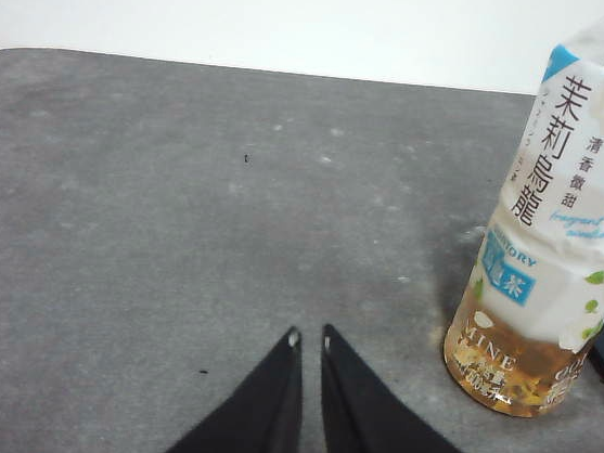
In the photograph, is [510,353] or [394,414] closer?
[394,414]

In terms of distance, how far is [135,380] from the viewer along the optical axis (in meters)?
0.250

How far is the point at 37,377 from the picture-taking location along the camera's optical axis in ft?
0.809

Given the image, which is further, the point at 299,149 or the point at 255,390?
the point at 299,149

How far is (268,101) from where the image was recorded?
0.594 m

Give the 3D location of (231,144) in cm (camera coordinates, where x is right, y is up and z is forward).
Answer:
(-6.9, 8.0, 48.3)

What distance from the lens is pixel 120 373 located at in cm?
25.3

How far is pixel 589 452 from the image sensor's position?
0.781 feet

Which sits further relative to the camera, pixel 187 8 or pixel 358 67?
pixel 358 67

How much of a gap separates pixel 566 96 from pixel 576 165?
2.6 cm

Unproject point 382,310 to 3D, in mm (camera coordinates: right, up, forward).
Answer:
(50, -53, 309)

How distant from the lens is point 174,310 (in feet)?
0.959

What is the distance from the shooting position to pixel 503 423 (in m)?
0.247

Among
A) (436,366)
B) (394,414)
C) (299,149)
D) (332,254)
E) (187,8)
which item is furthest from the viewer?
(187,8)

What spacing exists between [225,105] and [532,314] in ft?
1.432

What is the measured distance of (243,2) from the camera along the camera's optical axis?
0.643m

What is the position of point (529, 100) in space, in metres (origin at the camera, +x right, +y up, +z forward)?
(0.325, 0.180, 0.697)

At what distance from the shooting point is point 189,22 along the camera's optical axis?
2.148 feet

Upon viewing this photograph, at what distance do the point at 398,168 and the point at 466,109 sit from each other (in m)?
0.224

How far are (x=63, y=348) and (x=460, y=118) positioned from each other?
513mm

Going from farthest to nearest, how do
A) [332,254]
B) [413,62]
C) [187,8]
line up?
[413,62] > [187,8] > [332,254]

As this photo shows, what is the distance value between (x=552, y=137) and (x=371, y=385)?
0.476ft

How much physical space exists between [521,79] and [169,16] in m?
0.501
